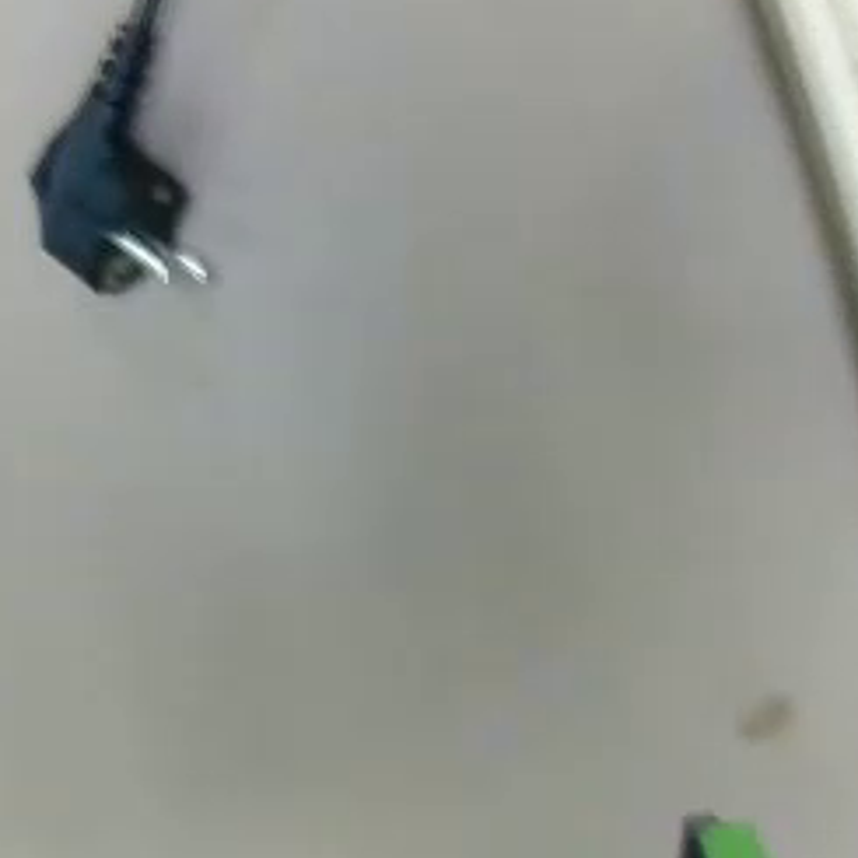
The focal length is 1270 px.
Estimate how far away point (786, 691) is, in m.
0.33
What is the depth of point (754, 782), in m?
0.34
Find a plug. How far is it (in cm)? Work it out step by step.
Position in the image: (110, 208)
Edges: (32, 186), (151, 157)
Apparent size = sqrt((151 - 32)**2 + (186 - 157)**2) = 122 px
Actual size ~ 3.2 cm
Distance from the camera = focal length * actual size / apparent size = 1270 * 3.2 / 122 = 33.3 cm
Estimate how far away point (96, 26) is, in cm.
33.4
